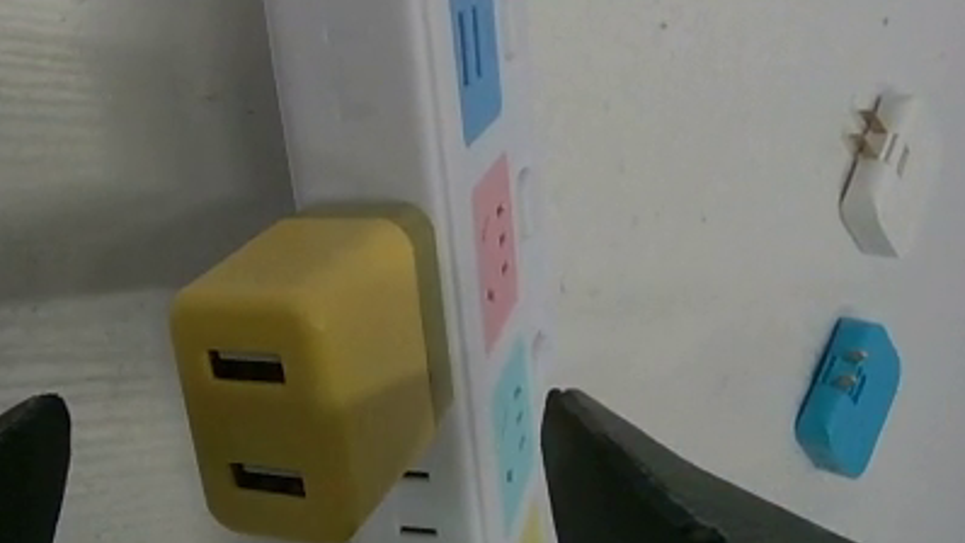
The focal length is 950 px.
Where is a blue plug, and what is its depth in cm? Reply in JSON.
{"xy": [847, 403], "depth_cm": 41.3}
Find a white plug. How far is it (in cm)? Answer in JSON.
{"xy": [886, 197], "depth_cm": 40.7}
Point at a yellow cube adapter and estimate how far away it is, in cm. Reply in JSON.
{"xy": [309, 343], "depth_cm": 12.4}
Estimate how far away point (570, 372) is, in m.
0.298
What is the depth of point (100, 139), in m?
0.185
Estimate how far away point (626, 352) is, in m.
0.318
